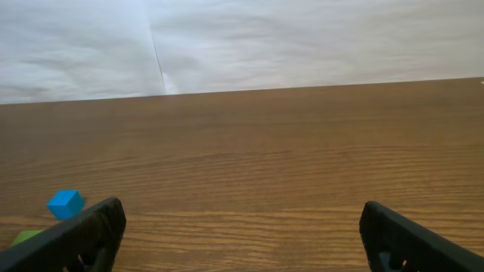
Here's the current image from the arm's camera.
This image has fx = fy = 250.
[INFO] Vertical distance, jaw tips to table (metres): 0.17
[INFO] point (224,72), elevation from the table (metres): 0.05
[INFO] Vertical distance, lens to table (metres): 0.25
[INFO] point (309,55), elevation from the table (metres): 0.08
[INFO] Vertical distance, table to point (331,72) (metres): 0.03
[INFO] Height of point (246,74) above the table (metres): 0.04
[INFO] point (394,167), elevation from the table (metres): 0.00
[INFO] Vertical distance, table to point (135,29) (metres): 0.16
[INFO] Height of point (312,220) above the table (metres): 0.00
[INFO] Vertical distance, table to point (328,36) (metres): 0.12
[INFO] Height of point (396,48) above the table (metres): 0.08
